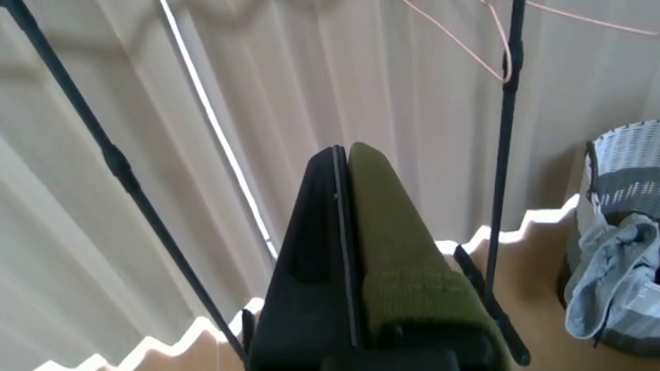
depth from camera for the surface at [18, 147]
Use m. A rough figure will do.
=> 0.75 m
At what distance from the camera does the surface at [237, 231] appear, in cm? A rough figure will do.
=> 107 cm
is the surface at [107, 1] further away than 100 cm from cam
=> no
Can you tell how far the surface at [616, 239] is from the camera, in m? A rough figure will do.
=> 0.73 m
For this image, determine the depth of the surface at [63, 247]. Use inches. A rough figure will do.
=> 39 in
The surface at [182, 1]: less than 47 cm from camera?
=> no
